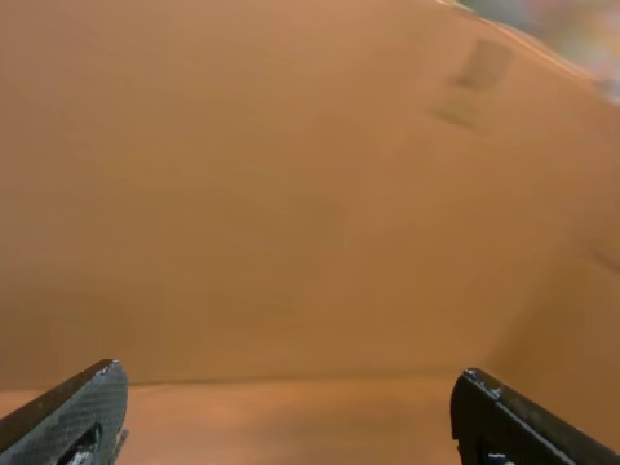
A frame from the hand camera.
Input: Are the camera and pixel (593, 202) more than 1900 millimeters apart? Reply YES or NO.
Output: NO.
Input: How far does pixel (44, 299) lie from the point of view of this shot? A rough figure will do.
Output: 558 millimeters.
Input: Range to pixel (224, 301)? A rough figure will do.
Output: 674 millimeters.
